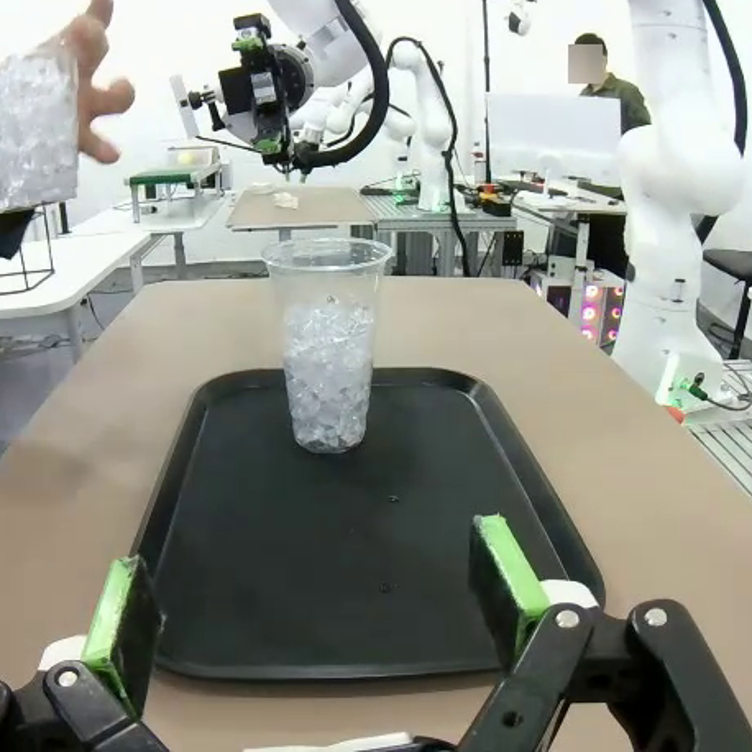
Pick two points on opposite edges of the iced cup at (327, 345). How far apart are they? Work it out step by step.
Real size ≈ 16.2 cm
Edges: (327, 238), (327, 452)
Size in the image = 452 − 238 = 214 px
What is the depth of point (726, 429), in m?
0.681
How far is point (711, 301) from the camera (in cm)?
294.5
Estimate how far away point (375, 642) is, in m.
0.279
